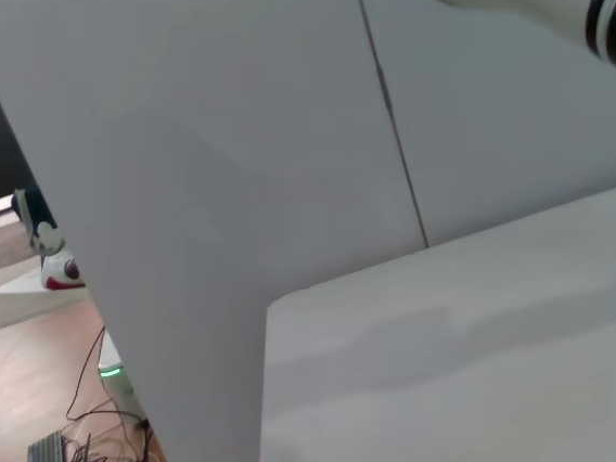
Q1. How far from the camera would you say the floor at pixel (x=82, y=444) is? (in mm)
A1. Depth: 1996 mm.

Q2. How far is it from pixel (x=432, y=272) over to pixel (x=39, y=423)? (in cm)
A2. Somewhere around 196.9 cm.

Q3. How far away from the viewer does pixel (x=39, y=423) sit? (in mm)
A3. 2212 mm, roughly.

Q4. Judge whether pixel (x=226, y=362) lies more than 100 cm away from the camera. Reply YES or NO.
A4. NO.

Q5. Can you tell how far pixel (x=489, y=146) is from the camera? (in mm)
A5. The camera is 709 mm from pixel (x=489, y=146).

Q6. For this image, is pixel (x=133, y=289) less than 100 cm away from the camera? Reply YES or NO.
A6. YES.

